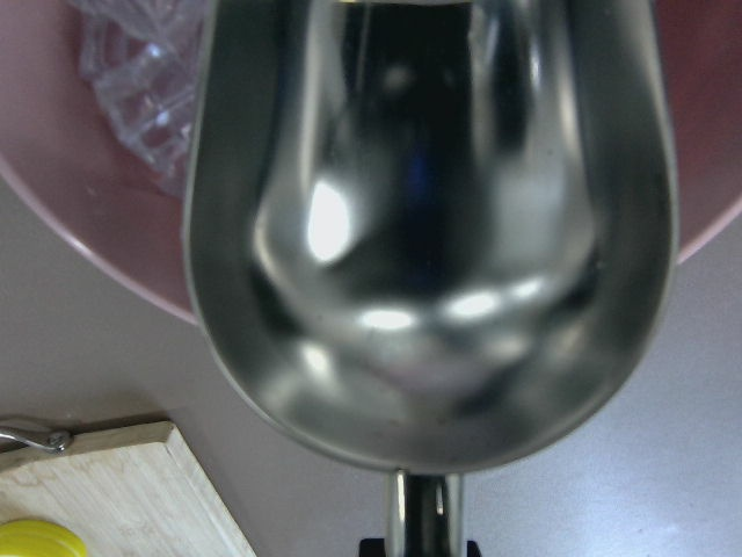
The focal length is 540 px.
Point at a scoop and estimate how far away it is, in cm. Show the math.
Position in the image: (429, 233)
Opposite edges: (189, 278), (669, 278)
Size in the image = 669 - 189 = 480 px
Real size: about 10.9 cm
Depth = focal length * real size / size in the image = 540 * 10.9 / 480 = 12.3 cm
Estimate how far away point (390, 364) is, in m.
0.115
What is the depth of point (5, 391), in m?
0.292
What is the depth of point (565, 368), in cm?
12.0
